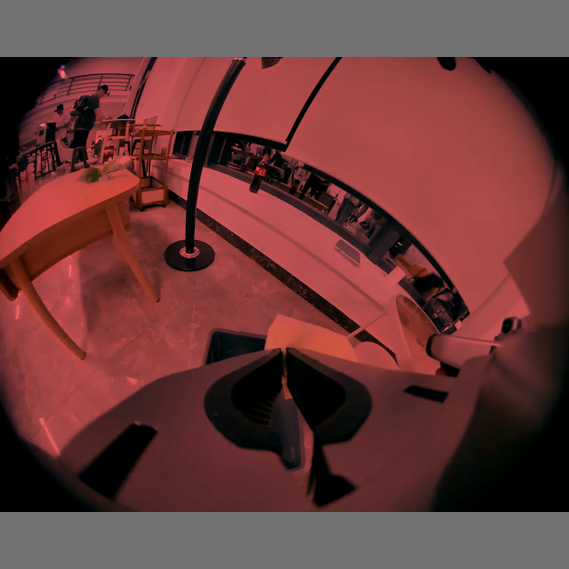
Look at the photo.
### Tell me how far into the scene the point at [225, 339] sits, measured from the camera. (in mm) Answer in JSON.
{"answer_mm": 253}

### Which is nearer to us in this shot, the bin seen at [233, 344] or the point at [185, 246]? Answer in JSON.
{"answer": "bin seen at [233, 344]"}

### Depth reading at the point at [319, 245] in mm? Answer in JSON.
{"answer_mm": 641}

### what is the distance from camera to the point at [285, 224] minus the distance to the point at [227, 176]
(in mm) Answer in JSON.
{"answer_mm": -247}

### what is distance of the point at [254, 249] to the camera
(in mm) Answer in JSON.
{"answer_mm": 851}

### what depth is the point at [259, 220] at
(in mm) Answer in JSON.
{"answer_mm": 740}

